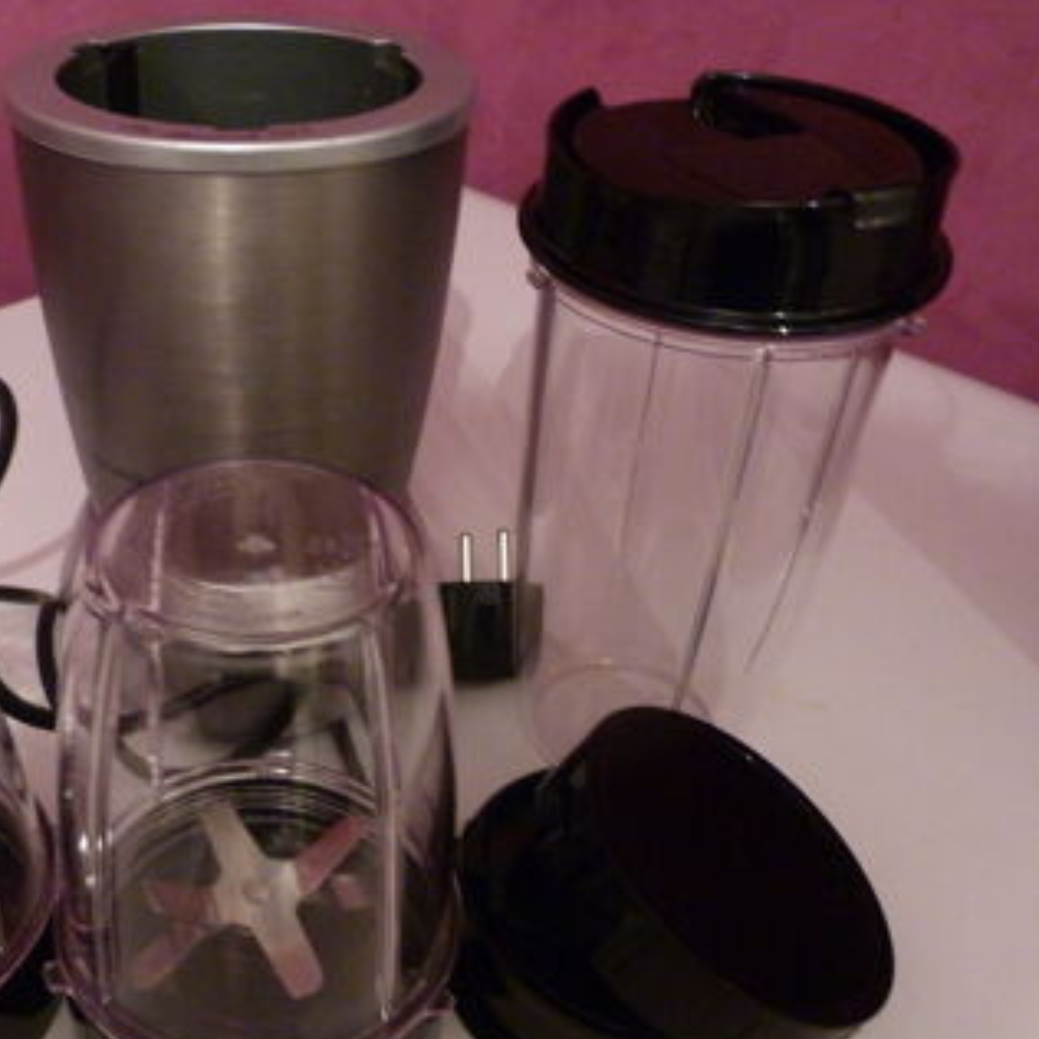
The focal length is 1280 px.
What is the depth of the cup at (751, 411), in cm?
33.8
